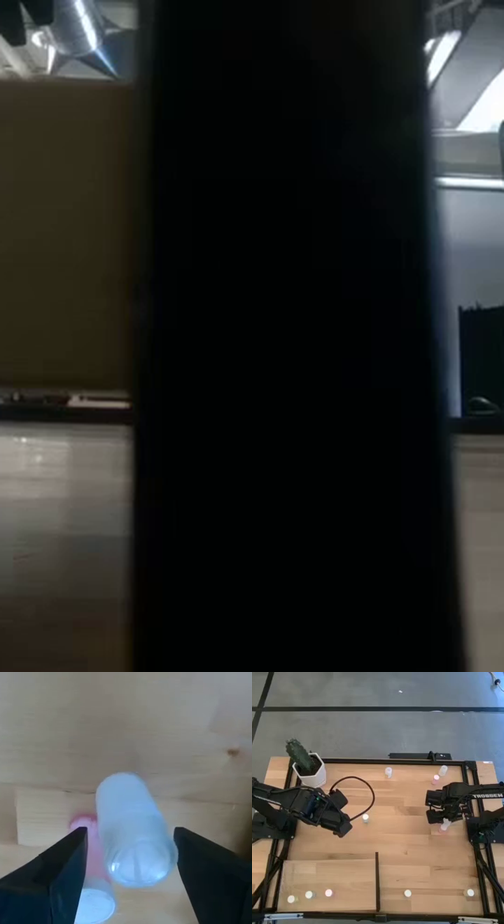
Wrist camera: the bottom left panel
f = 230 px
Q: Homework: given the wrist camera view, must the robot's hand move up or down to point directly at the pink bottle near <86, 883>?
A: Down.
Q: how much to nudge the hand left or right for the pink bottle near <86, 883>
(Unit: millimeters)
A: Left 22 millimeters.
